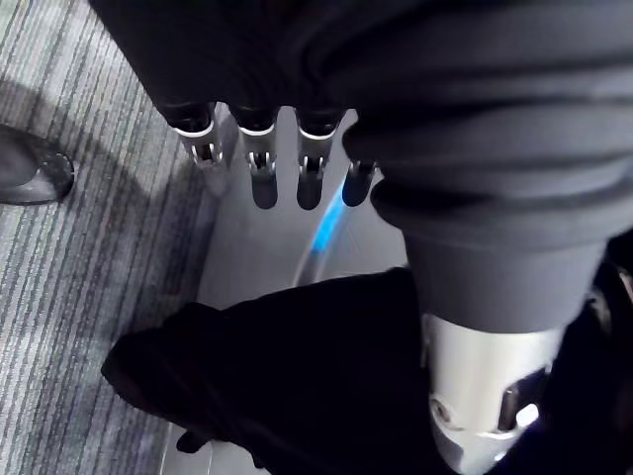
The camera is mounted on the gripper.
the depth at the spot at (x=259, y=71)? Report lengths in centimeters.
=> The camera is 7.2 cm from the spot at (x=259, y=71).
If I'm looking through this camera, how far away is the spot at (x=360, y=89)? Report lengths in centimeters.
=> Approximately 5.5 cm.
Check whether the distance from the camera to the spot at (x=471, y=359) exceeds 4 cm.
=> yep
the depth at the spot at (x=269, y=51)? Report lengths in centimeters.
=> The depth is 6.3 cm.
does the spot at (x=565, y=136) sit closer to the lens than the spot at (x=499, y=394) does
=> yep
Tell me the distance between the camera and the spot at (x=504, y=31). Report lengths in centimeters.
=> 3.8 cm, roughly.
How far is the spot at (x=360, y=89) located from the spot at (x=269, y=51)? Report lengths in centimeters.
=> Best guess: 2.3 cm.
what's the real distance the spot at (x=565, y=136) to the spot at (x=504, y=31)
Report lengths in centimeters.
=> Around 1.7 cm.
